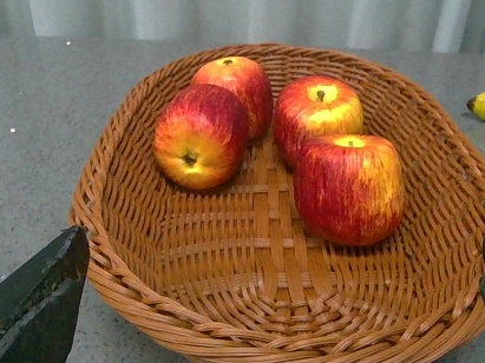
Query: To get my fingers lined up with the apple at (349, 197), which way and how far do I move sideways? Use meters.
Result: It comes to 0.055 meters right.
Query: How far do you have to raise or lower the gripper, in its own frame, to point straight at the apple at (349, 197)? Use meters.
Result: Go 0.092 meters down.
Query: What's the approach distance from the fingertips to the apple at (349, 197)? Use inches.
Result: Around 5.2 inches to go.
